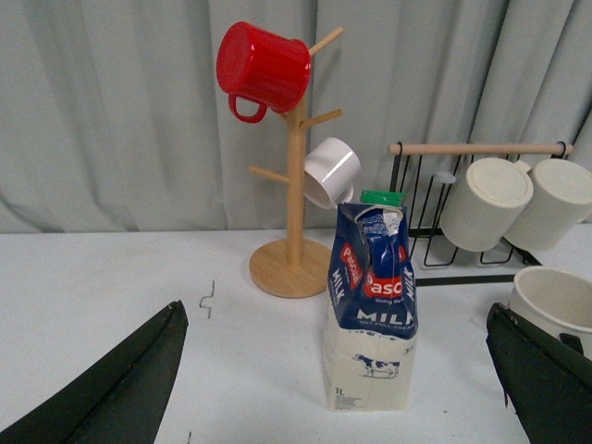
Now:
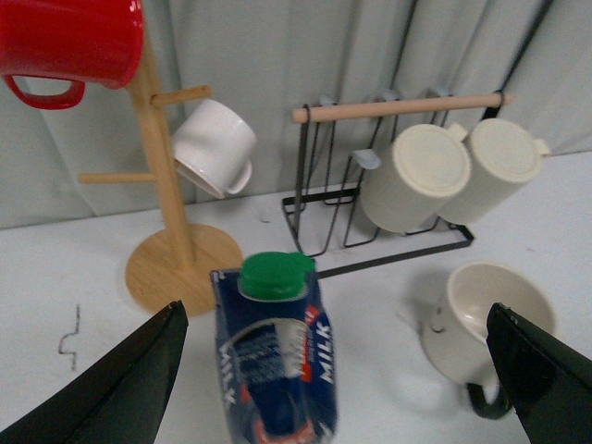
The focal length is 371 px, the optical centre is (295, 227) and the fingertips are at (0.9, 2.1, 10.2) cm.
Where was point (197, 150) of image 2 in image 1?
[320, 167]
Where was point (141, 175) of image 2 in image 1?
[282, 177]
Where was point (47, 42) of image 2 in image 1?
[261, 77]
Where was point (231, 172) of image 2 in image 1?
[340, 189]
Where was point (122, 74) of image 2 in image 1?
[289, 103]
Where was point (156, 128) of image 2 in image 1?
[299, 143]
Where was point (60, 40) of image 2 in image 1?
[267, 77]
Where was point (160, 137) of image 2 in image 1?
[300, 151]
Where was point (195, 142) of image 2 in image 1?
[320, 162]
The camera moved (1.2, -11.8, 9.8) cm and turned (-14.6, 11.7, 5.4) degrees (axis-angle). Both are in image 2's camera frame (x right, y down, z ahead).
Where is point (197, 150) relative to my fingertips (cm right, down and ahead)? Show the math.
Same point in image 1: (320, 167)
Lens distortion: small
Corrected for the turn = (320, 167) rotated by (14.6, -11.7, -5.4) degrees = (231, 64)
Parallax in y = 64 - 150 = -86 px
Pixels from centre = 64 - 227 = -163 px
Depth = (focal length × move down - pixels from centre × move ahead) / parallax = (371 × (-11.8) - (-163) × 9.8) / (-86) = (-4377.8 - (-1597.4)) / (-86) = -2780.4 / (-86) = 32.3 cm
Right of the camera = (x - centre x) × depth / focal length = (197 - 295) × 32.3 / 371 = -8.5 cm
Down from the camera = (y - centre y) × depth / focal length = (150 - 227) × 32.3 / 371 = -6.7 cm
Offset = (right, down, depth) - fingertips = (-8.5, -6.7, 32.3) - (0.9, 2.1, 10.2) = (-9.4, -8.8, 22.1) cm
If I closed now, would that point be between the fingertips? no
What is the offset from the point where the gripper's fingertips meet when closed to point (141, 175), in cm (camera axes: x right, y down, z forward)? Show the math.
Same point in image 1: (282, 177)
Lens distortion: small
Corrected for the turn = (282, 177) rotated by (14.6, -11.7, -5.4) degrees = (190, 77)
Parallax in y = 77 - 175 = -98 px
Pixels from centre = 77 - 227 = -150 px
Depth = (focal length × move down - pixels from centre × move ahead) / parallax = (371 × (-11.8) - (-150) × 9.8) / (-98) = (-4377.8 - (-1470)) / (-98) = -2907.8 / (-98) = 29.7 cm
Right of the camera = (x - centre x) × depth / focal length = (141 - 295) × 29.7 / 371 = -12.3 cm
Down from the camera = (y - centre y) × depth / focal length = (175 - 227) × 29.7 / 371 = -4.2 cm
Offset = (right, down, depth) - fingertips = (-12.3, -4.2, 29.7) - (0.9, 2.1, 10.2) = (-13.2, -6.3, 19.5) cm
If I closed now, would that point be between the fingertips? no
